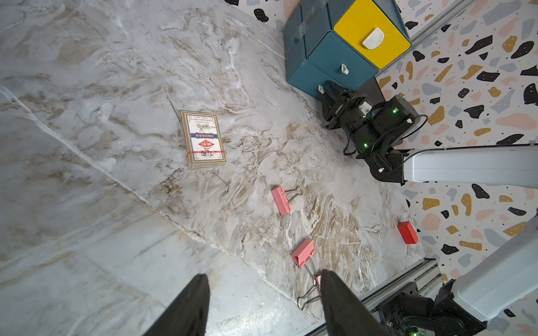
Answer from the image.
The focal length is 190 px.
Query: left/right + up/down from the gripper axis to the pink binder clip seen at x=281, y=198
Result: 30mm to the right; 113mm down
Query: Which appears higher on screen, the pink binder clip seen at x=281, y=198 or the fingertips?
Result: The pink binder clip seen at x=281, y=198
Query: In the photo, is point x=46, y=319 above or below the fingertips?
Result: Below
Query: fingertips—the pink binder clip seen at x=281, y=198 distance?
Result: Around 267mm
